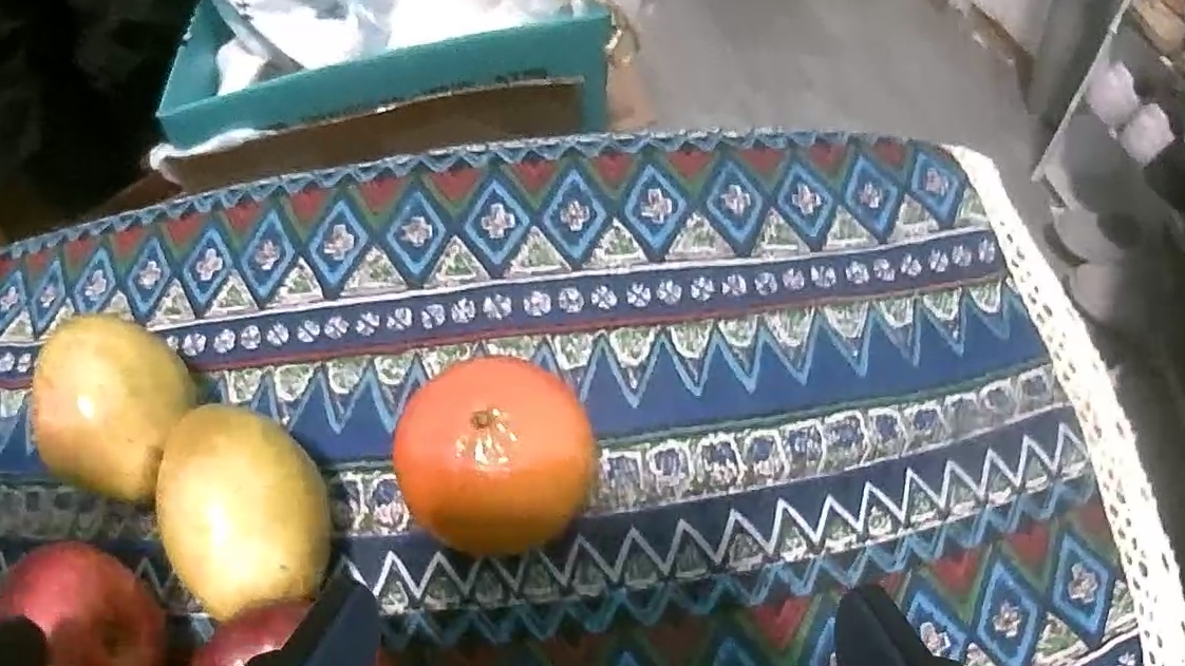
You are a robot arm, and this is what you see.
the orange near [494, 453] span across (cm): 6.4
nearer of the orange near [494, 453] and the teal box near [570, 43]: orange
